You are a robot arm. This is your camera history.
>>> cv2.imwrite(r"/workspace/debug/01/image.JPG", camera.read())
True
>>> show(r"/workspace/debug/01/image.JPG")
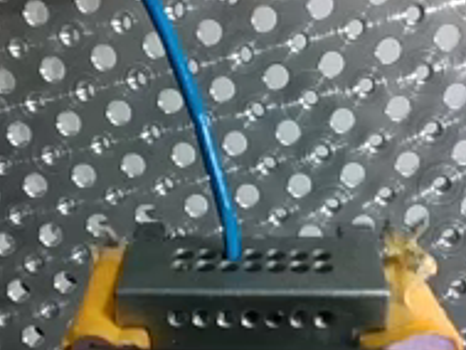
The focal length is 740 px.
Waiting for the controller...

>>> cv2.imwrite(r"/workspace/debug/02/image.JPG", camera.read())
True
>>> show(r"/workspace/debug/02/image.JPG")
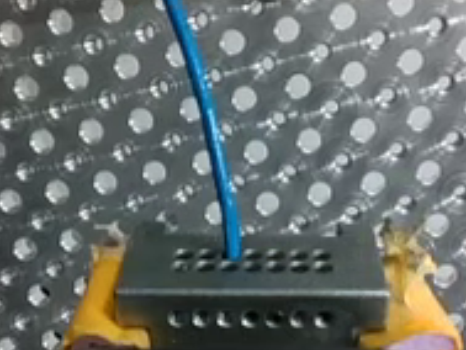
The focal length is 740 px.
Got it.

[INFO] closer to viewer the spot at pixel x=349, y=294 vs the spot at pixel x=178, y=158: The spot at pixel x=349, y=294.
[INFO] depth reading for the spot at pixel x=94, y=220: 0.292 m.
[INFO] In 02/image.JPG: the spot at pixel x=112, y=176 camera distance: 0.288 m.
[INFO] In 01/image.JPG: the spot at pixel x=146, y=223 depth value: 0.287 m.
